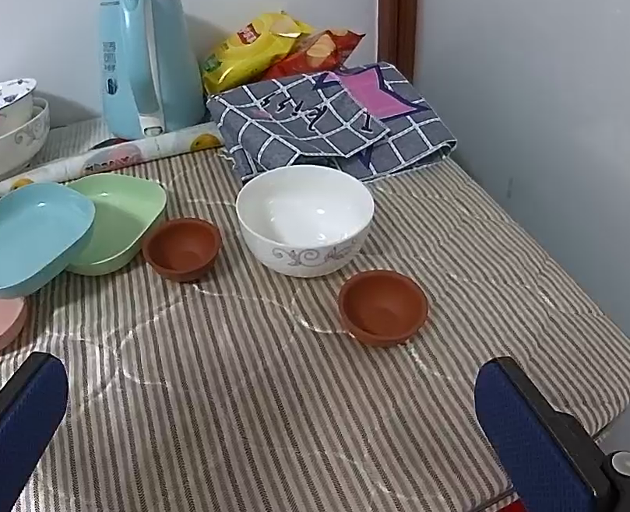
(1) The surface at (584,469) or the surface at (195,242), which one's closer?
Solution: surface at (584,469)
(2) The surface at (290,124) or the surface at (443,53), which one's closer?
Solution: surface at (290,124)
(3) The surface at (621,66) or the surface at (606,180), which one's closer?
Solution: surface at (621,66)
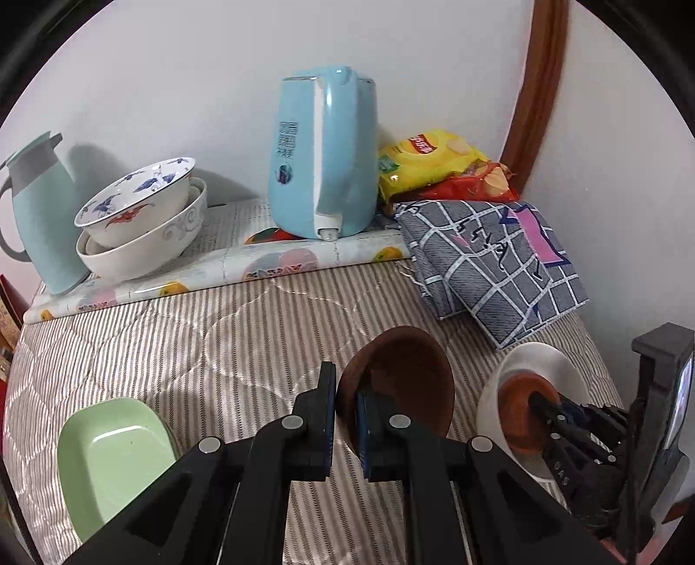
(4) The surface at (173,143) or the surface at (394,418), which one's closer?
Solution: surface at (394,418)
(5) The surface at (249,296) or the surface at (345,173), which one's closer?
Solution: surface at (345,173)
